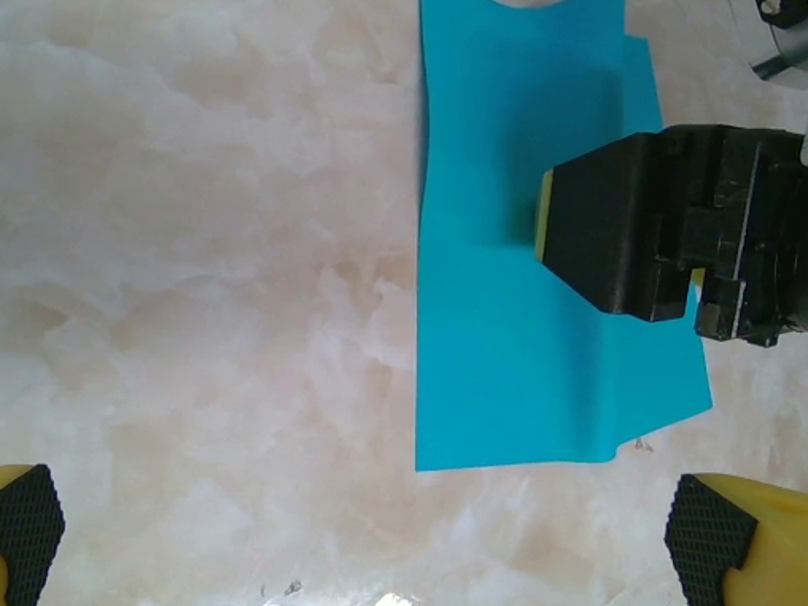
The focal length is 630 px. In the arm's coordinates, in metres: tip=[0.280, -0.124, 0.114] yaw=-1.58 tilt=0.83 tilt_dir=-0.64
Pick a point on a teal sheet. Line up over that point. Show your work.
Teal sheet: pixel (533, 377)
Spot straight below the gripper: (169, 446)
Offset right in the image ≈ 0.147 m
Offset up in the image ≈ 0.021 m
Image right, in the arm's axes = (cos(yaw), sin(yaw)) = (cos(-1.58), sin(-1.58)) = (-0.009, -1.000)
Image up, in the arm's axes = (-sin(yaw), cos(yaw)) = (1.000, -0.009)
Move = offset right * image right + offset up * image up = 0.147 * (-0.009, -1.000) + 0.021 * (1.000, -0.009) = (0.020, -0.147) m
Target = tip + move = (0.280, -0.124) + (0.020, -0.147) = (0.300, -0.271) m
Distance to move = sqrt(0.020^2 + (-0.147)^2) = 0.148 m
Lined up before the move (within 0.02 m)? 0.148 >= 0.02, so no
